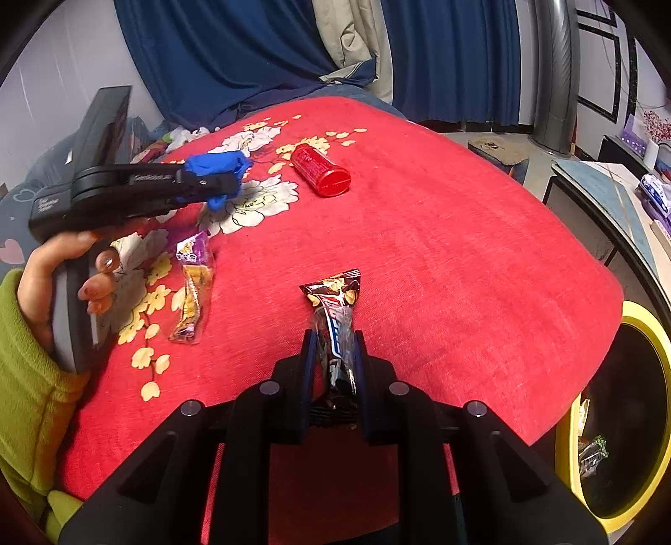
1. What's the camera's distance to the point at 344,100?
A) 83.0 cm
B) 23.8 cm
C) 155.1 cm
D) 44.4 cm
D)
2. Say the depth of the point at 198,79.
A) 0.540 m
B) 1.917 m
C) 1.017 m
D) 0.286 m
C)
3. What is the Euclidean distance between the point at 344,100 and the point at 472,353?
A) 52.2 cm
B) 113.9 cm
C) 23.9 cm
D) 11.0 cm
A)
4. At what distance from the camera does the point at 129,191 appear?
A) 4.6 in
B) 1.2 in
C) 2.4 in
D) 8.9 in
A)
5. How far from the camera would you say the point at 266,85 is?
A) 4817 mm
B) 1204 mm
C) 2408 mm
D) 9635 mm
B)
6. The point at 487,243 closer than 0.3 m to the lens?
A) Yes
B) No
A)
